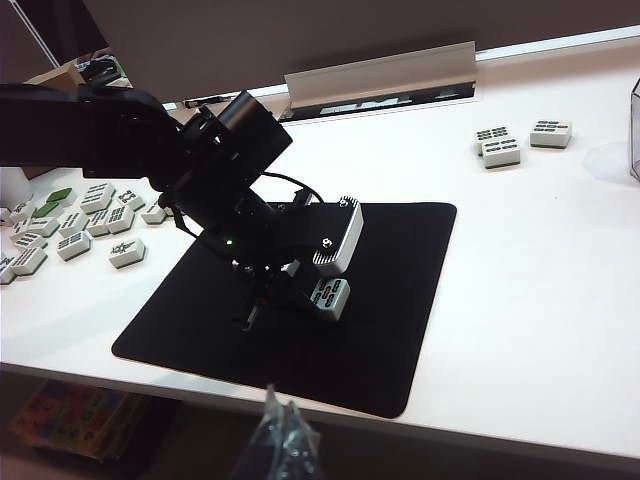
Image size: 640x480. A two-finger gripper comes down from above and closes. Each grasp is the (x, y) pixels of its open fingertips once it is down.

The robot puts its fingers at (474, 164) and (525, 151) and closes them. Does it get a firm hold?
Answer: Yes

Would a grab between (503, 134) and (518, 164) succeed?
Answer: Yes

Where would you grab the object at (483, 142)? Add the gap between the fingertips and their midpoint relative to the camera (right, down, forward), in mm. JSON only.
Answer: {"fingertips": [[470, 157], [522, 145]], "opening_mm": 67, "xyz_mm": [231, -118, 618]}

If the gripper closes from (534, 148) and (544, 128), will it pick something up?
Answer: Yes

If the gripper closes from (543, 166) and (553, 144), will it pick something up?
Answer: No

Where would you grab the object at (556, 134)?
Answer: [[525, 135], [578, 144]]

